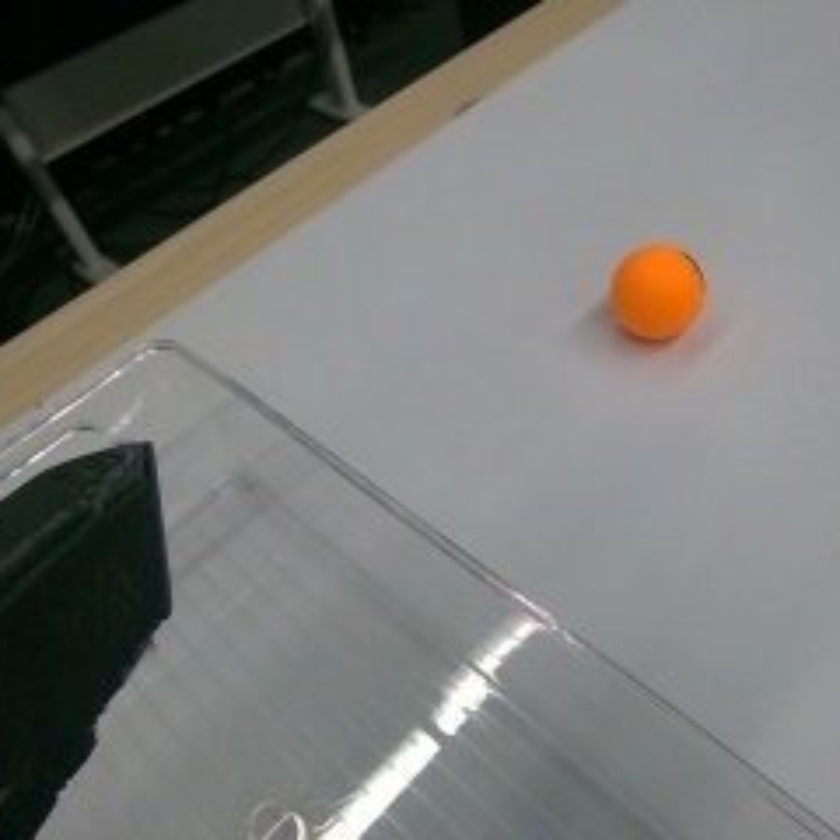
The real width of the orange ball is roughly 3.9cm.
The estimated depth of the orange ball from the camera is 31.7cm.
